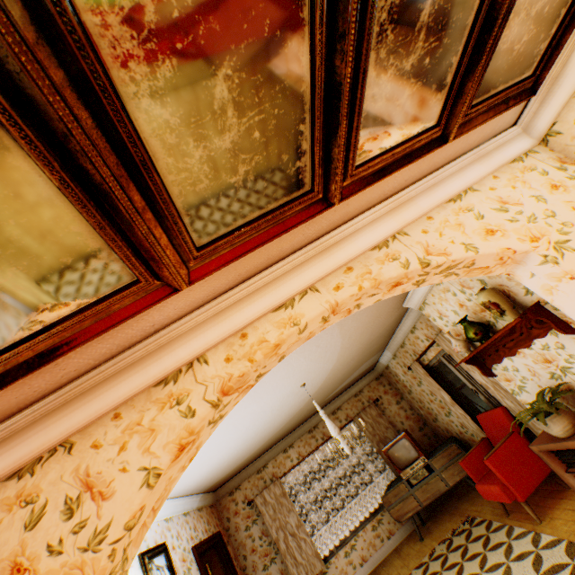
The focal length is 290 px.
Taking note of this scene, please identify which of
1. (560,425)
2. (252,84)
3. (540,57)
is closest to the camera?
(252,84)

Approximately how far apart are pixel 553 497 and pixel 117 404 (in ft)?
18.9

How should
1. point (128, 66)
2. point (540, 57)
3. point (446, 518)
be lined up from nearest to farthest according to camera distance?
point (128, 66)
point (540, 57)
point (446, 518)

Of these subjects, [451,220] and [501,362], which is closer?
[451,220]

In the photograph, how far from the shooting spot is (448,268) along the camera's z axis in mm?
2033

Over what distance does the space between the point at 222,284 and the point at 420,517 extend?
764cm

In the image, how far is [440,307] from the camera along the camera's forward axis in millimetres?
4266

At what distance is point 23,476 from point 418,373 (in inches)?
255

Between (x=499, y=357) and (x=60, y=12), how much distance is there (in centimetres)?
480

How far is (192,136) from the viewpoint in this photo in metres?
1.04

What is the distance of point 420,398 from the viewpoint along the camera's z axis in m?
7.10

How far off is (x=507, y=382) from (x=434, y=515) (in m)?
4.46

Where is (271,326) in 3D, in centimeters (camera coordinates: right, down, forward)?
(-10, 24, 179)

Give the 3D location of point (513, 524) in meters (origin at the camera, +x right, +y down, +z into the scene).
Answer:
(3.27, 3.43, 4.16)

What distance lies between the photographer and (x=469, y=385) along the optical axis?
533 centimetres

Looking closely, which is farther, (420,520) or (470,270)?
(420,520)

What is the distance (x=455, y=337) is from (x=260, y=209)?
4066 millimetres

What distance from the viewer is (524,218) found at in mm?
2111

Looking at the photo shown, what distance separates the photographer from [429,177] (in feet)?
7.38

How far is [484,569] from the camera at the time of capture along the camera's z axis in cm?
375

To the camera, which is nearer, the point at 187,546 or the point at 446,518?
the point at 187,546

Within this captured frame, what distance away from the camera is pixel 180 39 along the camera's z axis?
2.75ft

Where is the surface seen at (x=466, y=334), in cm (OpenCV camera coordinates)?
(229, 60, 367)
